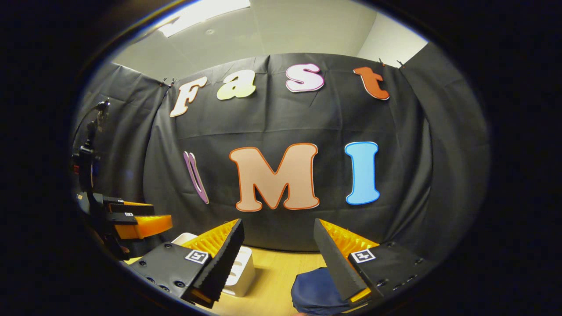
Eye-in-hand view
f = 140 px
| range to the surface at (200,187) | 66.3 cm |
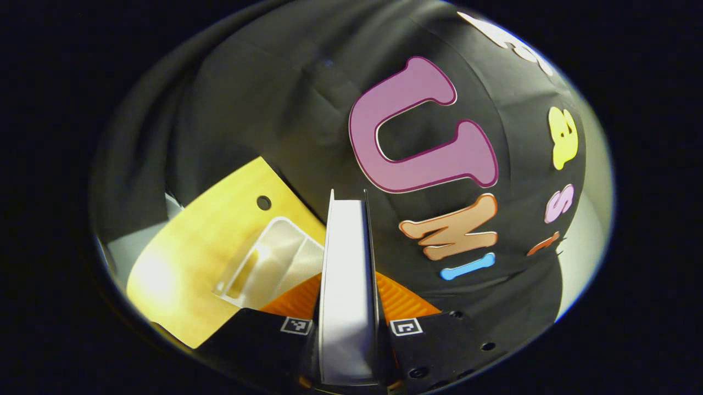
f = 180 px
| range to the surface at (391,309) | 8.3 cm |
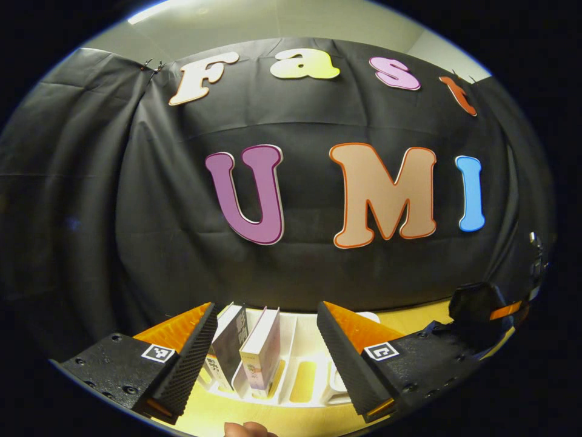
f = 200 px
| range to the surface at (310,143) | 51.1 cm |
